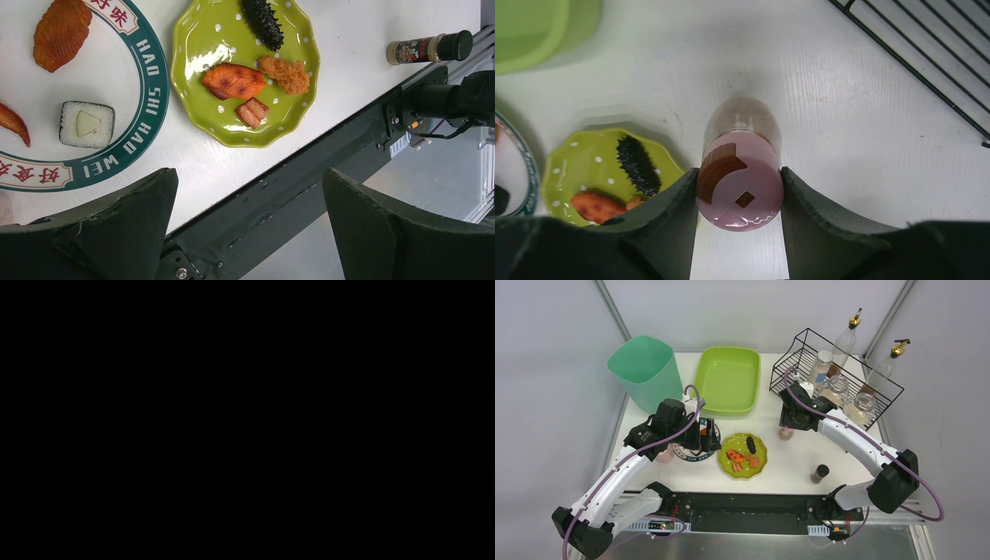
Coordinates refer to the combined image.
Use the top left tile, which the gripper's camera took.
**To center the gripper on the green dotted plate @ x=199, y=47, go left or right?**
Left

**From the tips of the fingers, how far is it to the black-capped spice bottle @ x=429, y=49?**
384 millimeters

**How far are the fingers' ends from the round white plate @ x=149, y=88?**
169 millimeters

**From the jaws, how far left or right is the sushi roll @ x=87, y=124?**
Left: 147 millimeters

